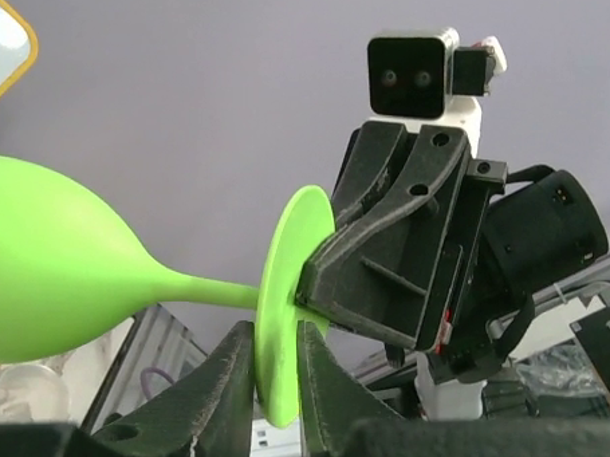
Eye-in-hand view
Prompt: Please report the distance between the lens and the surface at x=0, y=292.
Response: About 6.0in.

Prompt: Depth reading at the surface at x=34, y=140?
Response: About 26.6in.

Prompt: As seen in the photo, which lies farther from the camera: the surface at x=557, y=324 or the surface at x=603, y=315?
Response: The surface at x=557, y=324.

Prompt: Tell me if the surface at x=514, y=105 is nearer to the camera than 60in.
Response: Yes.

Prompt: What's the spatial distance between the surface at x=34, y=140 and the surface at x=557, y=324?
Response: About 89.9in.

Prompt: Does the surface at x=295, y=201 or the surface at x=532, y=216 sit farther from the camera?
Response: The surface at x=532, y=216.

